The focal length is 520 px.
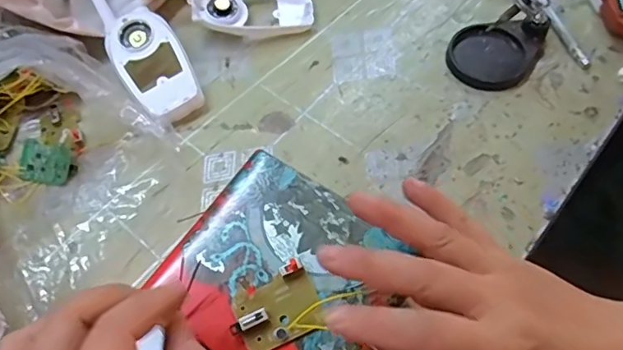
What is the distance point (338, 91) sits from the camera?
447mm

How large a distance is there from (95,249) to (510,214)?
0.307m

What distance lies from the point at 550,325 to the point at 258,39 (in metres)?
0.346

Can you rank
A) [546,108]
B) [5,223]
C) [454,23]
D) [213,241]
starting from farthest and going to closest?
[454,23], [546,108], [5,223], [213,241]

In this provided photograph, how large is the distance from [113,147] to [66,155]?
3.7 centimetres

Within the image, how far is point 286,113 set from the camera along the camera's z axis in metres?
0.438

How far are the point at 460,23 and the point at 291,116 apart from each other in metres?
0.183

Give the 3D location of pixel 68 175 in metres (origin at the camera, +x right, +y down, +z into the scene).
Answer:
(-0.197, 0.000, 0.409)

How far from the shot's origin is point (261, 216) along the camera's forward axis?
0.290 m

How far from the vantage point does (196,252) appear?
0.280 metres

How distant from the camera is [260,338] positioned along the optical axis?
0.840ft

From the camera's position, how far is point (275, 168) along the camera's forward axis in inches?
11.99

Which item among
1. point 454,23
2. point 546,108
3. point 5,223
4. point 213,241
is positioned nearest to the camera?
point 213,241

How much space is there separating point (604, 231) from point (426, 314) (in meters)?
0.959

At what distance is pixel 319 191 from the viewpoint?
29.7 centimetres

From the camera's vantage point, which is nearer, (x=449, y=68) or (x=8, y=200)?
(x=8, y=200)

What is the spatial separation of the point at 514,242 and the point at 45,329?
306 millimetres

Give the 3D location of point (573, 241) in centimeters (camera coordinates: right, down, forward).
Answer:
(53.0, 13.4, 108.7)

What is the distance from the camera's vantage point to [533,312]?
0.233 m

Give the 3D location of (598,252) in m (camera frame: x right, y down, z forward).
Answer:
(0.575, 0.155, 1.077)

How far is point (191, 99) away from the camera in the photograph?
422mm

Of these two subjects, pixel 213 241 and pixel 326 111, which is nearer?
pixel 213 241

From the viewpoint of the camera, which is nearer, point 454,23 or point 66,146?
point 66,146
